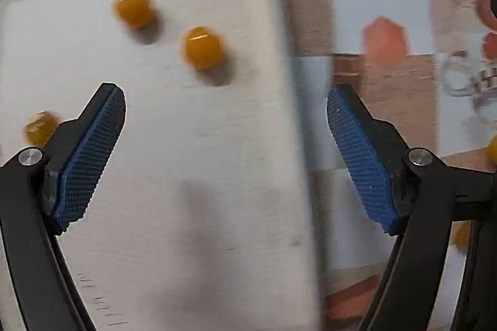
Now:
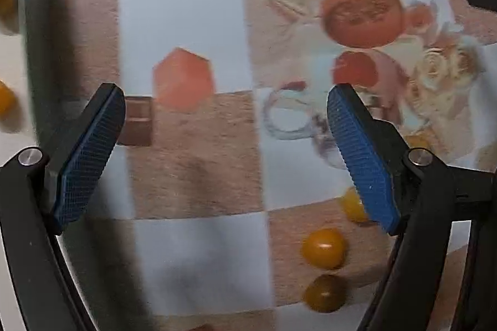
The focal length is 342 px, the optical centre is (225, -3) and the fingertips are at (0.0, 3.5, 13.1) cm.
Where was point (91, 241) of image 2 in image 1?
[310, 189]
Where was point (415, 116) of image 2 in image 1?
out of view
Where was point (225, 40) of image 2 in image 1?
[414, 13]
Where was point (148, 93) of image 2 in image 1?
[358, 51]
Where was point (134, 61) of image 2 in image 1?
[344, 23]
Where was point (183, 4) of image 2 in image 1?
out of view
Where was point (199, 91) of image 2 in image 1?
[397, 52]
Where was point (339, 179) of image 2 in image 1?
[486, 131]
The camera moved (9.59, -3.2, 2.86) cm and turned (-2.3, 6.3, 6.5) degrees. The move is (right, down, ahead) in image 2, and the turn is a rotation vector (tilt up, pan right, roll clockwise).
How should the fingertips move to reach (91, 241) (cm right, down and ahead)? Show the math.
Match in image 1: (310, 189)
Lens distortion: too large to triangulate
Estimated depth ≈ 12.9 cm
Right of the camera ≈ -6.7 cm
Down from the camera ≈ 12.2 cm
From the fingertips = (right, down, depth) - fingertips = (-6.7, 12.2, 12.9) - (0.0, 3.5, 13.1) = (-6.7, 8.7, -0.2) cm
Between the fingers? no
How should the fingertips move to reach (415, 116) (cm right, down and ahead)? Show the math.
Match in image 1: out of view, so can't triangulate
Estimated depth ≈ 15.9 cm
Right of the camera ≈ 10.4 cm
Down from the camera ≈ 6.5 cm
From the fingertips = (right, down, depth) - fingertips = (10.4, 6.5, 15.9) - (0.0, 3.5, 13.1) = (10.4, 3.0, 2.8) cm
Between the fingers? no
